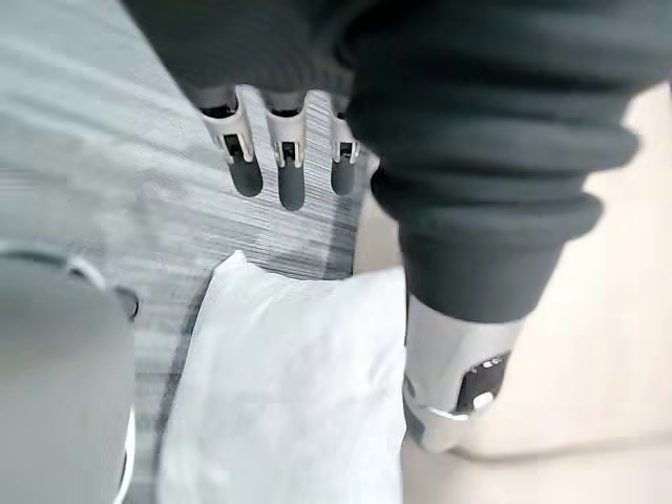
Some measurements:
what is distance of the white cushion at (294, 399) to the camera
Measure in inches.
The camera is 13.8 inches from the white cushion at (294, 399).

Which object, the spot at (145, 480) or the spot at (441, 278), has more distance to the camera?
That's the spot at (145, 480).

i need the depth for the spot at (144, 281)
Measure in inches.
Close to 19.8 inches.

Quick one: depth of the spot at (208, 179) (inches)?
Depth: 22.4 inches.

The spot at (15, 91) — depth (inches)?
Depth: 17.6 inches.

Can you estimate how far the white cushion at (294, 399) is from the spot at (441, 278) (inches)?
Approximately 12.9 inches.

